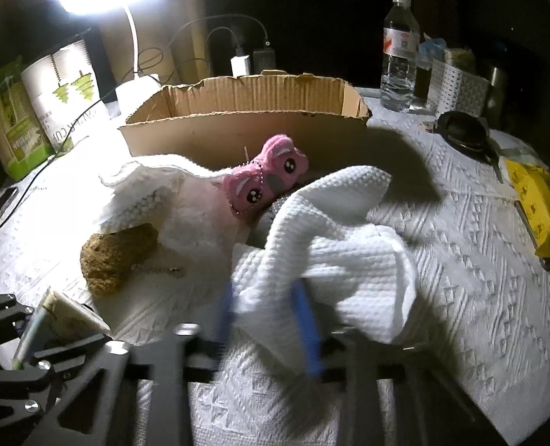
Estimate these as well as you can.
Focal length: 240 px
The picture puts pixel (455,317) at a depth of 0.129 m.
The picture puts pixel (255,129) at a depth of 0.204 m.
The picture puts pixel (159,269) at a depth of 0.170 m.
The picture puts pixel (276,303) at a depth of 0.118 m.
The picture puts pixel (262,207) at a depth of 0.188 m.
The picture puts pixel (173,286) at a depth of 0.161 m.
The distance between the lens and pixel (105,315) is 0.142 m.
